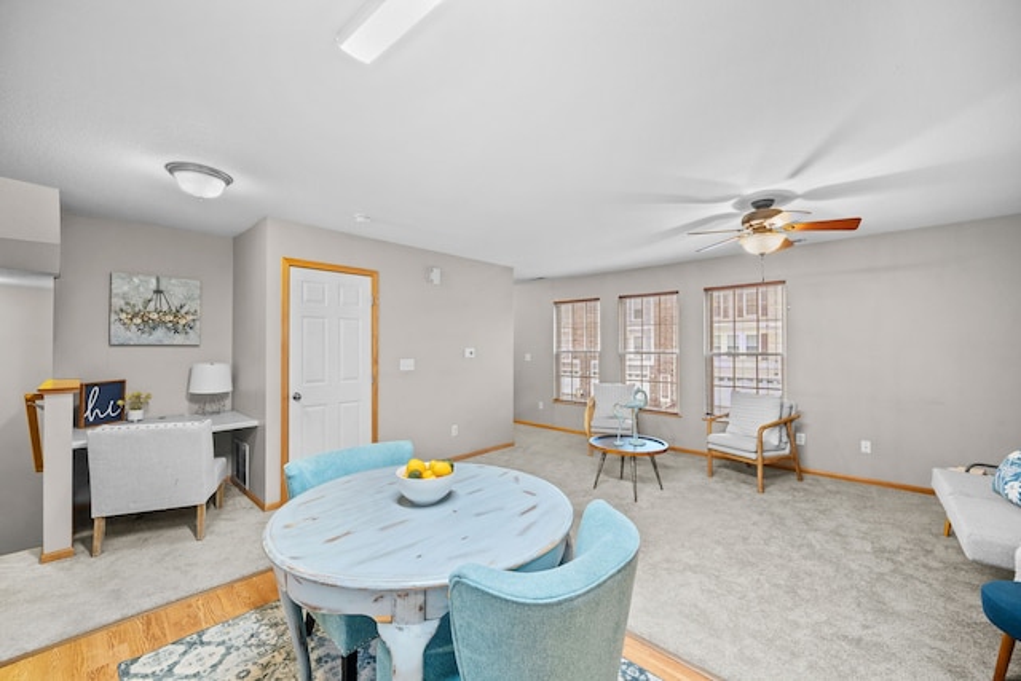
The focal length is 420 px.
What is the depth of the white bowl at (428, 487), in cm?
160.7
